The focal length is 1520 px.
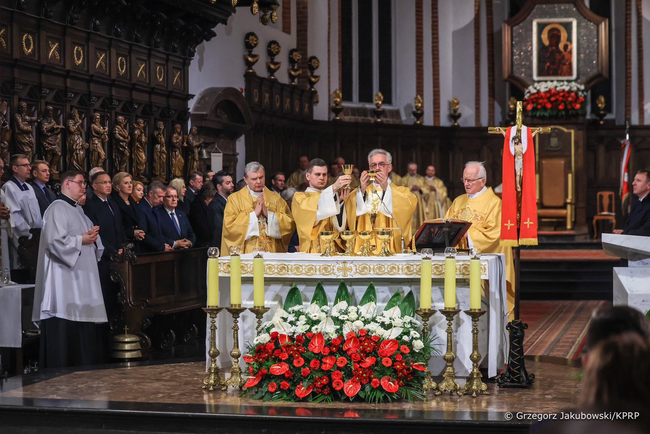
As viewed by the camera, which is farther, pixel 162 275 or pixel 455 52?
pixel 455 52

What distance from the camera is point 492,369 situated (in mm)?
10090

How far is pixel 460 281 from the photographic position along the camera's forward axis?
10006 millimetres

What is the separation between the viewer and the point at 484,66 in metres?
34.7

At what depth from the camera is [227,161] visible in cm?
2316

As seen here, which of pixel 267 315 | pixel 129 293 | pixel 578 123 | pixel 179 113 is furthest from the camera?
pixel 578 123

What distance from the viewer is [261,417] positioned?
8445mm

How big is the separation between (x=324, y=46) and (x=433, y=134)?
3890 millimetres

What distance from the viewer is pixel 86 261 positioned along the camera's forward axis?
1246 cm

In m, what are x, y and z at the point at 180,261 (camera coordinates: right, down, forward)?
(-1.42, 0.43, 14.85)

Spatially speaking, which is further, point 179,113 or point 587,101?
point 587,101

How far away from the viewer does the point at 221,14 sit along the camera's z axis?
810 inches

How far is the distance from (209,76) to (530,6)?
484 inches

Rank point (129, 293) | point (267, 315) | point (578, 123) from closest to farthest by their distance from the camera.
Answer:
1. point (267, 315)
2. point (129, 293)
3. point (578, 123)

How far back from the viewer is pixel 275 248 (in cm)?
1211

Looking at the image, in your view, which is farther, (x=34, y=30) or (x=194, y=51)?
(x=194, y=51)

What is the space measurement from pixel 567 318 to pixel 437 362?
8850mm

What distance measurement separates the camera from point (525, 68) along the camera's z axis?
3295 centimetres

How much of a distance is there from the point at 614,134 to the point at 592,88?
1.86 m

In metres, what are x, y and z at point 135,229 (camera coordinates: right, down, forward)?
(-1.81, 0.12, 14.50)

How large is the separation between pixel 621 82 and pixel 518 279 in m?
25.0

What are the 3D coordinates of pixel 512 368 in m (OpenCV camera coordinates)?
(1.22, 0.98, 9.87)

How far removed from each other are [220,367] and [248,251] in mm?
1484
